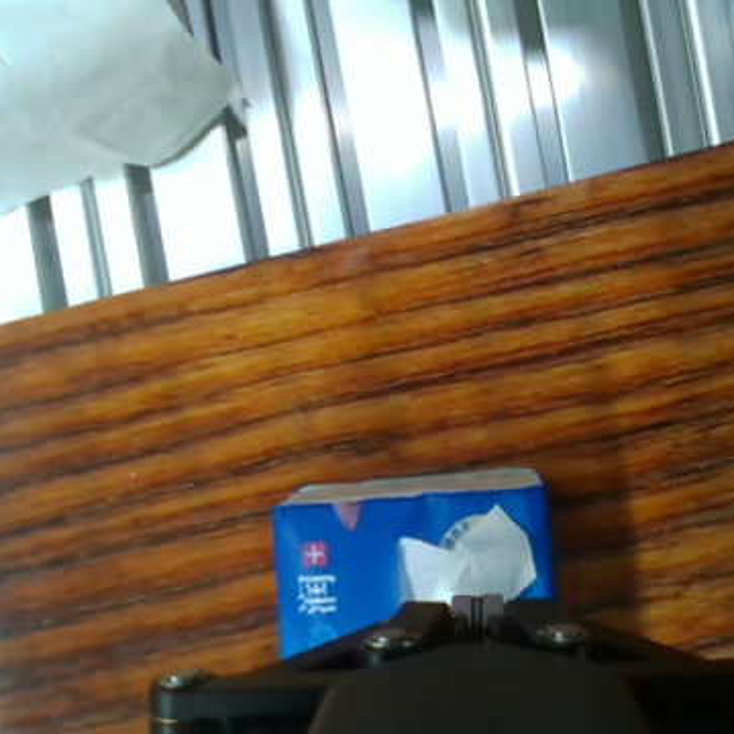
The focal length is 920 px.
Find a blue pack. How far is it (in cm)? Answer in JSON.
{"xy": [421, 539], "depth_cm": 30.7}
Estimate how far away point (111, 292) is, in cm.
35.7
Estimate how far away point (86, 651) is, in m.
0.352
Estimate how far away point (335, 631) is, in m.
0.303
